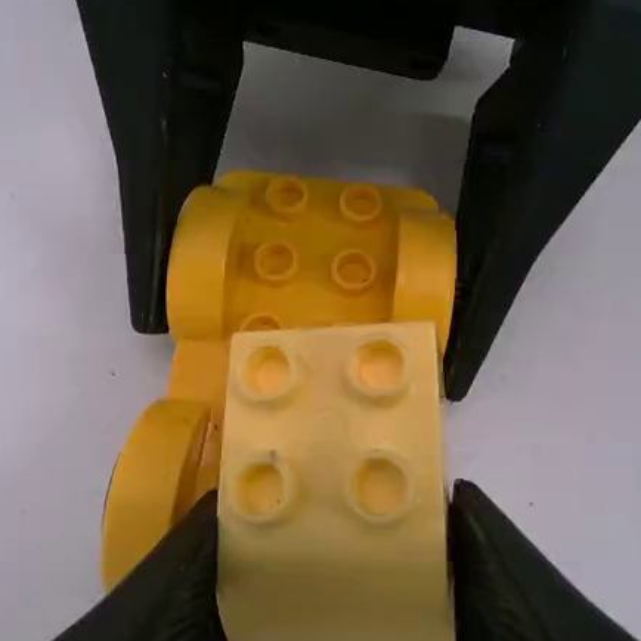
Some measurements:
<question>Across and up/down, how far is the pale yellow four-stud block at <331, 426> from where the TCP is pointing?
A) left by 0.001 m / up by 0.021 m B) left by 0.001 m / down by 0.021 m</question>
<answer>A)</answer>
